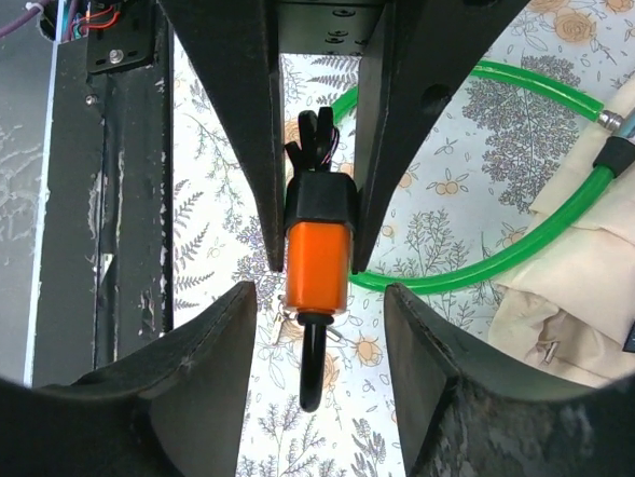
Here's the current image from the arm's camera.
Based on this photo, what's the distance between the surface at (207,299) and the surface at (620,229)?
~29.0 centimeters

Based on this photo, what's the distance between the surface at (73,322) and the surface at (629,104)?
~45.1 centimeters

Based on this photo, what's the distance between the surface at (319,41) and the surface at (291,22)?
~1.9 centimeters

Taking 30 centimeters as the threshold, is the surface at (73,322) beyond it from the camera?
yes

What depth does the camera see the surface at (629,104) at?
~30.7 centimeters

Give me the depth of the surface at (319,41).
~15.2 centimeters

